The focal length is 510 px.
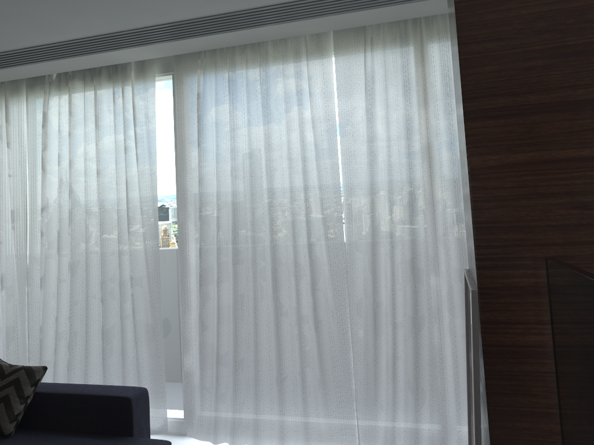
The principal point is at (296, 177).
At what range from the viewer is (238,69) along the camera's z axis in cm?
337

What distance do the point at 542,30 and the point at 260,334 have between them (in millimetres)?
2491

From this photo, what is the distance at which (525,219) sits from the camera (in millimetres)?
1285

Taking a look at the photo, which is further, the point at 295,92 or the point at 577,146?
the point at 295,92

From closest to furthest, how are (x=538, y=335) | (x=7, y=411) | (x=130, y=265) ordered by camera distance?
(x=538, y=335) < (x=7, y=411) < (x=130, y=265)

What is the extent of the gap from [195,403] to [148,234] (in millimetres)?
1153

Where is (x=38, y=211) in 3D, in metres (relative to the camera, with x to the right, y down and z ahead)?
(-1.92, 0.26, 3.82)

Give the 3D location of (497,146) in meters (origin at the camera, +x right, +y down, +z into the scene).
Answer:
(0.52, -0.08, 1.32)

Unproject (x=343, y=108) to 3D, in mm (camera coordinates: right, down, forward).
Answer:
(285, -421, 3162)

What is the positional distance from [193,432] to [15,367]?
116 cm

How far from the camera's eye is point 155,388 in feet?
11.3

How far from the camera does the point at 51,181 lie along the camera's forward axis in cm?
378

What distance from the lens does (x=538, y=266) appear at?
1270 mm

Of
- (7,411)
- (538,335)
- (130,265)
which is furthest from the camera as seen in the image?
(130,265)

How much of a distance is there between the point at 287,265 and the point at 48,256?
5.98 feet

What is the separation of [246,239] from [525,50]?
2307 mm

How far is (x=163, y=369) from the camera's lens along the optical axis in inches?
135

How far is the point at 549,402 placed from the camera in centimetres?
124

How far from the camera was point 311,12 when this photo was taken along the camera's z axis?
112 inches

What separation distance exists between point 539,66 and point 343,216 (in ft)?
7.00

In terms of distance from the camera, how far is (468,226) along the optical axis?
1.51 meters

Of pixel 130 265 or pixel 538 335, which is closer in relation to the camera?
pixel 538 335

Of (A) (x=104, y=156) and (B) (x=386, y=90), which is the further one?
(A) (x=104, y=156)
